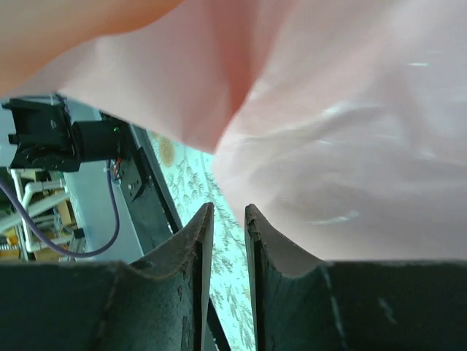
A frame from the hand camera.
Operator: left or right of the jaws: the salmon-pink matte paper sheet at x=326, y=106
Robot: right
